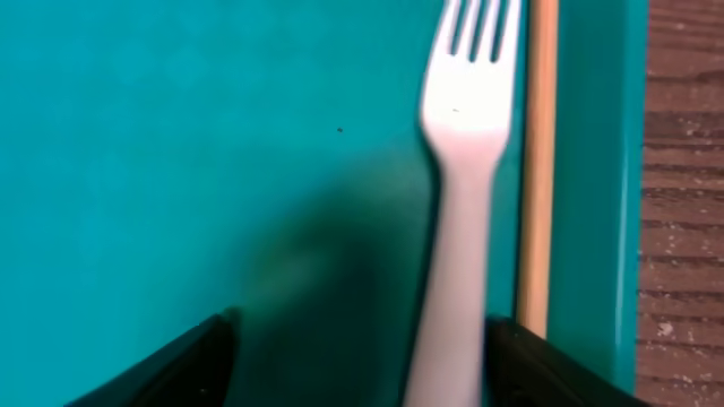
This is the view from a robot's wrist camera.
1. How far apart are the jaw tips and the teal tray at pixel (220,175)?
6.1cm
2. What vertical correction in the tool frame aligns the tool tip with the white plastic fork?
up: 5.8cm
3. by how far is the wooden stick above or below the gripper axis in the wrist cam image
up: 3.3cm
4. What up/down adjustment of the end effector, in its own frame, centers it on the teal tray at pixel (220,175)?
up: 3.3cm
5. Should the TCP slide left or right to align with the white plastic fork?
right
